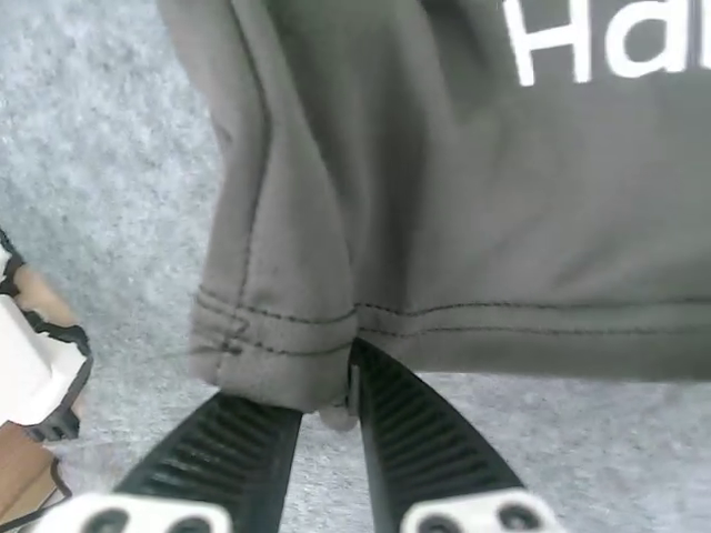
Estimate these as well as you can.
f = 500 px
please estimate depth for the point at (57, 22)
Tell me briefly. Answer: Estimated at 15.5 centimeters.
Is it the case that the point at (47, 252) is closer to the camera than the point at (638, 242)? (Y/N) Answer: N
So how far away from us is the point at (673, 511) in this picture? Answer in a sentence. Answer: The depth is 19.0 centimeters.
